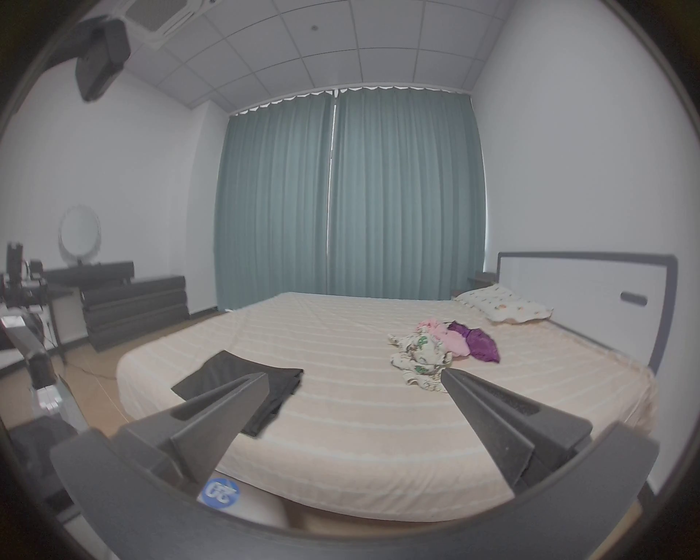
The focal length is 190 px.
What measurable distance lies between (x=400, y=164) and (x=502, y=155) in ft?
3.40

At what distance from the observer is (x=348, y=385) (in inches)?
19.14

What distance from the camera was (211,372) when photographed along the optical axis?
0.43 m

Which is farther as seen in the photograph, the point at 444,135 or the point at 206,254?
the point at 206,254

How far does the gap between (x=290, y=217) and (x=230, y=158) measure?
1.35 m

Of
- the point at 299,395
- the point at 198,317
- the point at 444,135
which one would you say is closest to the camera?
the point at 299,395

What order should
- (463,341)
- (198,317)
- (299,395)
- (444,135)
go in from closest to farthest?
1. (299,395)
2. (463,341)
3. (444,135)
4. (198,317)

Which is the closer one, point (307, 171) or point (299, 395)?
point (299, 395)

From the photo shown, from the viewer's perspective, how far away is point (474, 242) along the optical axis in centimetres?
176.6

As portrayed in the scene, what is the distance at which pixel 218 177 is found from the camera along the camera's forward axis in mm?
2103

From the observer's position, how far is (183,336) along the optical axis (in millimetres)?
644

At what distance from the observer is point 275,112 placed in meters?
1.88

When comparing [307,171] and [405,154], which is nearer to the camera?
[405,154]

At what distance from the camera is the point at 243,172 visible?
6.740ft

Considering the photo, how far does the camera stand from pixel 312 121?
1835 mm

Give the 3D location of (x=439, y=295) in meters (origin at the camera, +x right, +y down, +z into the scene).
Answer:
(0.954, 0.164, 1.899)

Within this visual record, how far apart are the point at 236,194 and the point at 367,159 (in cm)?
170.7

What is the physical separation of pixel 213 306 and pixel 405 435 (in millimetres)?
2810

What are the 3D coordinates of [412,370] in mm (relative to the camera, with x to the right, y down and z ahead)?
(192, 276, 531)

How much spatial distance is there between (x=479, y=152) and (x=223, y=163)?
3.26m

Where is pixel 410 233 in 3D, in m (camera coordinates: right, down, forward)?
(0.620, -0.482, 1.852)

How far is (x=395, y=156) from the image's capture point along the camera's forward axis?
5.790ft

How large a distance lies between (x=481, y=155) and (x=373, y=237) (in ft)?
5.14
